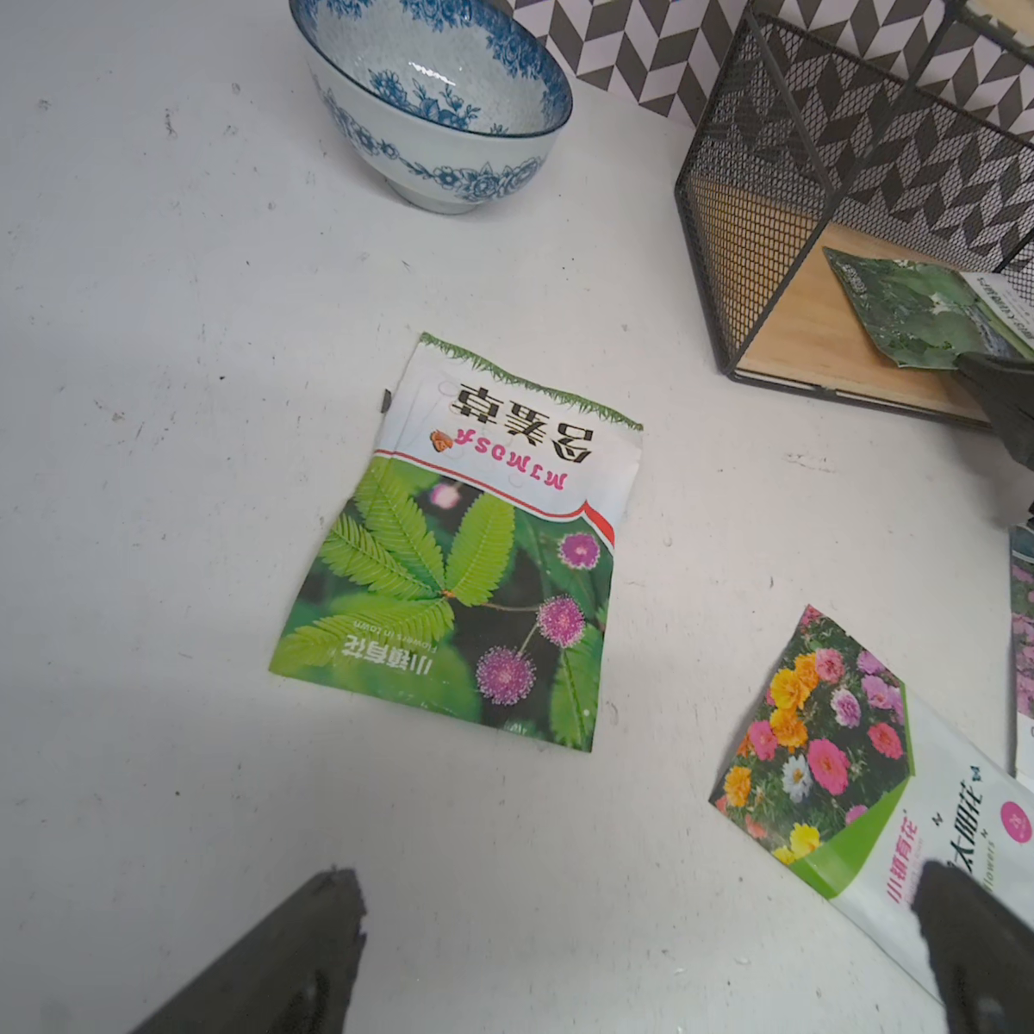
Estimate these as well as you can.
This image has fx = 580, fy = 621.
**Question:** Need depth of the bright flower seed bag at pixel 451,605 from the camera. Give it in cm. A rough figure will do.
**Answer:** Depth: 21 cm.

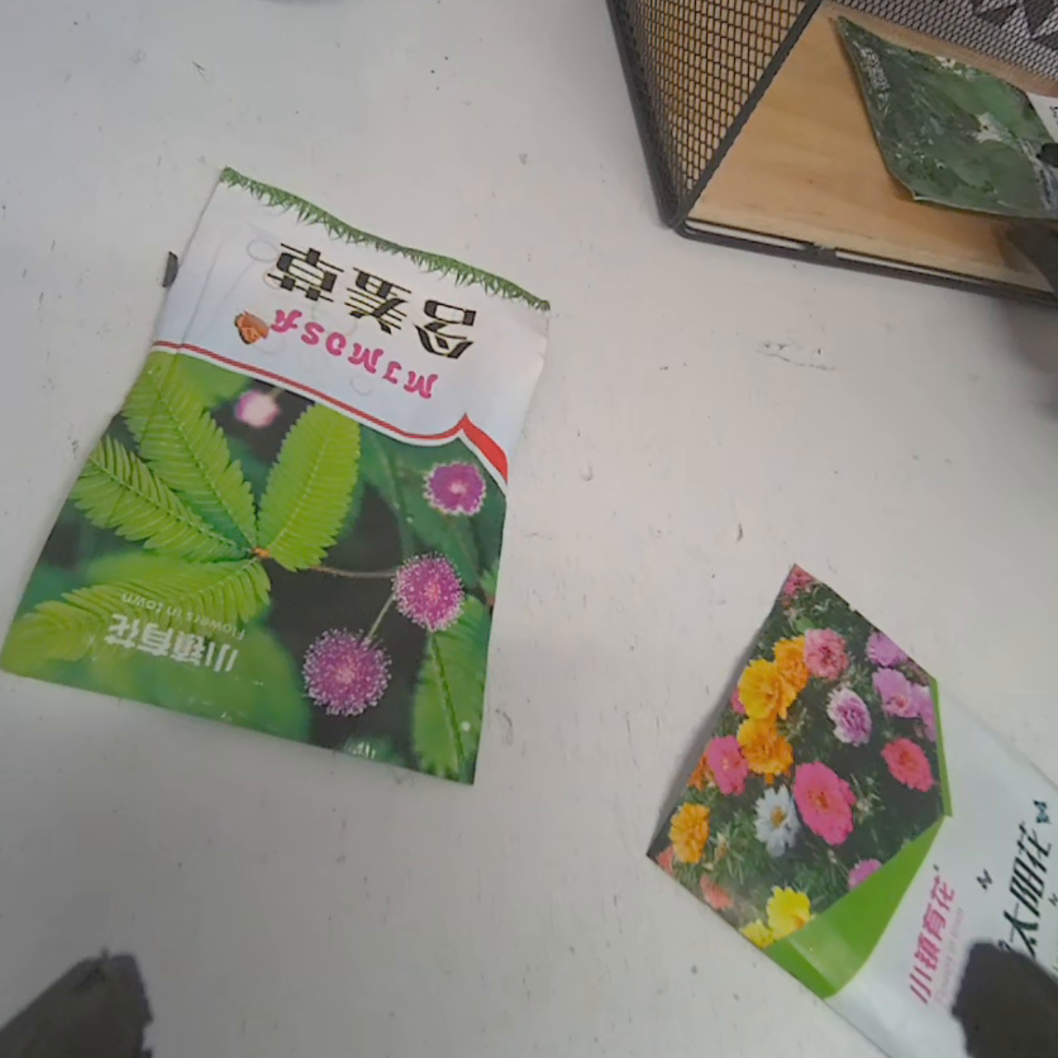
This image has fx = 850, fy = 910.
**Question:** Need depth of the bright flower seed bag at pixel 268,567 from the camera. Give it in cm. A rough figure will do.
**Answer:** Depth: 21 cm.

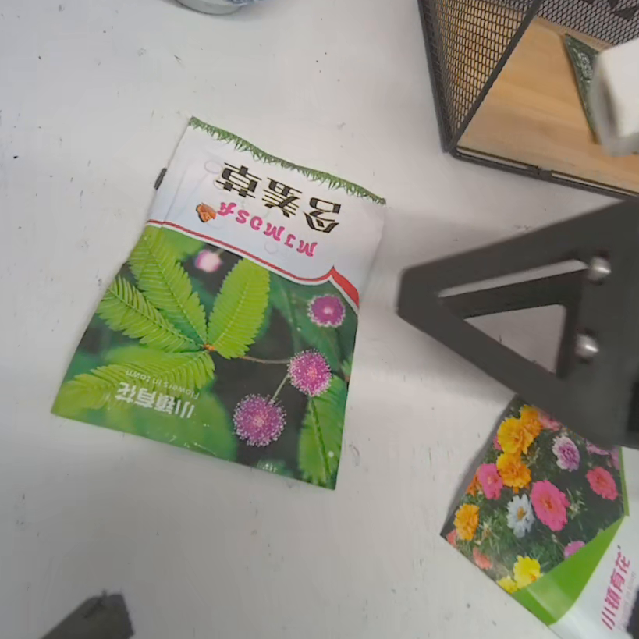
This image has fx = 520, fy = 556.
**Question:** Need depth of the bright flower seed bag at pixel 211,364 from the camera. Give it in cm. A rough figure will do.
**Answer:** Depth: 21 cm.

